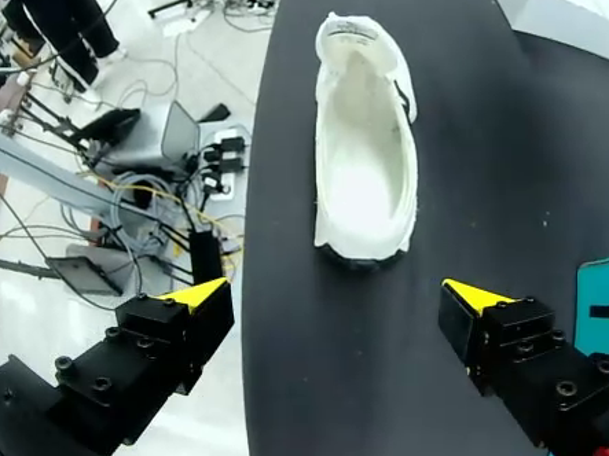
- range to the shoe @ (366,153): 9.2 inches
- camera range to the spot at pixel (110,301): 31.3 inches
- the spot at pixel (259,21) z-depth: 51.3 inches
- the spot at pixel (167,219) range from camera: 40.2 inches
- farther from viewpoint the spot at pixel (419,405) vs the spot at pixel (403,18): The spot at pixel (403,18)
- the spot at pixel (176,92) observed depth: 51.4 inches
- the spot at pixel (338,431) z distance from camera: 10.4 inches
